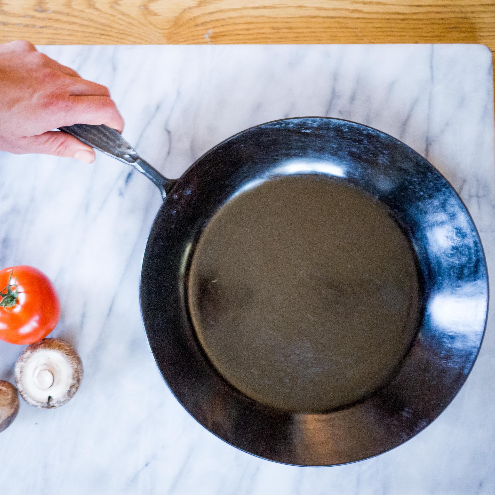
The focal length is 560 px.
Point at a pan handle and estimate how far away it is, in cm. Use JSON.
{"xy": [118, 151], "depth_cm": 42.5}
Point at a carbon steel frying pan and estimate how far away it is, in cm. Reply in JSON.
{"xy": [310, 289], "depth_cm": 46.8}
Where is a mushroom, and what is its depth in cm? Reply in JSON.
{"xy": [48, 373], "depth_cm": 43.8}
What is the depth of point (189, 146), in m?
0.484
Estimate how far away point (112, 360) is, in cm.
46.6
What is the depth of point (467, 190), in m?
0.482
